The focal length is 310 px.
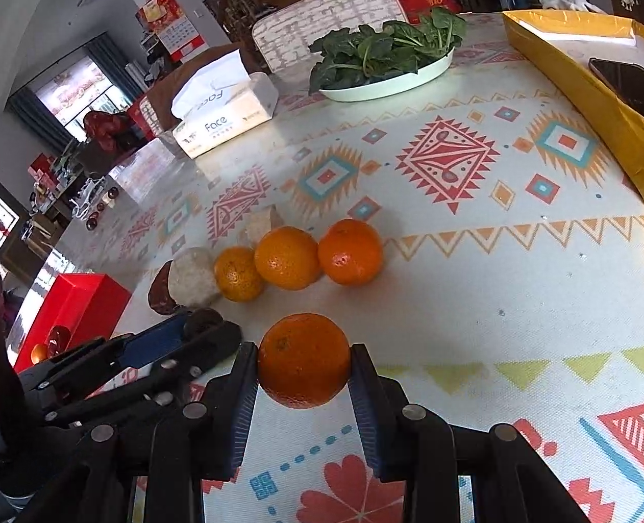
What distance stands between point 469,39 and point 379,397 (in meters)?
0.456

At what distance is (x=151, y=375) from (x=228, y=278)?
7.3cm

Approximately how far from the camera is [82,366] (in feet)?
0.411

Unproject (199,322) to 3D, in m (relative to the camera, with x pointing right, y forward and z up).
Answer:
(-0.073, 0.175, -0.037)

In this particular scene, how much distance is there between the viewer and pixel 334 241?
0.149 meters

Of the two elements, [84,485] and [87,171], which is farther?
[87,171]

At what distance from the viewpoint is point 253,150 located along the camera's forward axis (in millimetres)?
335

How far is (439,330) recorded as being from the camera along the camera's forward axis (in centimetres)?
12.9

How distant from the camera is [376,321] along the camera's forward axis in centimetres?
14.5

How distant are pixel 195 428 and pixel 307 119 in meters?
0.331

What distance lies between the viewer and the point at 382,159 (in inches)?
8.67

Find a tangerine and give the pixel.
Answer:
(303, 359)

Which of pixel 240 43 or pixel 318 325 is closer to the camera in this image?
pixel 318 325

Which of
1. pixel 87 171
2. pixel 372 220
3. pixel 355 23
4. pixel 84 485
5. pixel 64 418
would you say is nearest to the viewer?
pixel 84 485

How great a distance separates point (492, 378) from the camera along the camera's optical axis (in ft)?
0.346

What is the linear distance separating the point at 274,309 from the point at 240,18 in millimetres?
3724

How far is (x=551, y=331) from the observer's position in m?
0.103

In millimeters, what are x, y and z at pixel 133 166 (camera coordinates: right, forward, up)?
(-479, 676, 250)
